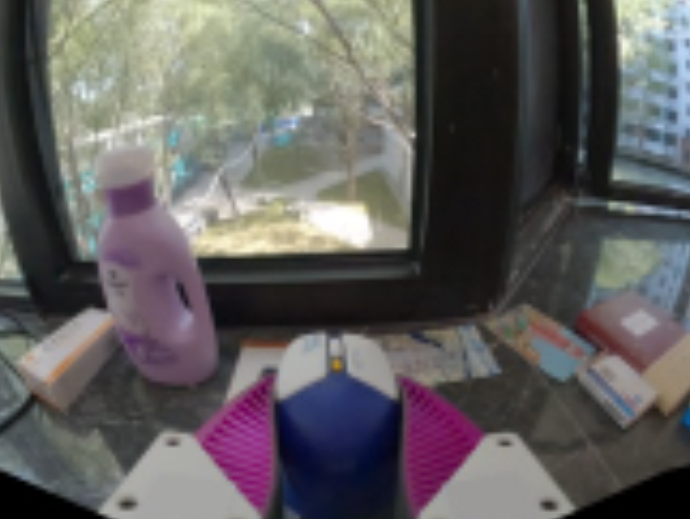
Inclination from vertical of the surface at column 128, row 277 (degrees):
4
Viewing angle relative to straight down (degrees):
64
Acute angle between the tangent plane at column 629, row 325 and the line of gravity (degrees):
88
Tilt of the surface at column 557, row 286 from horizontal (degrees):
0
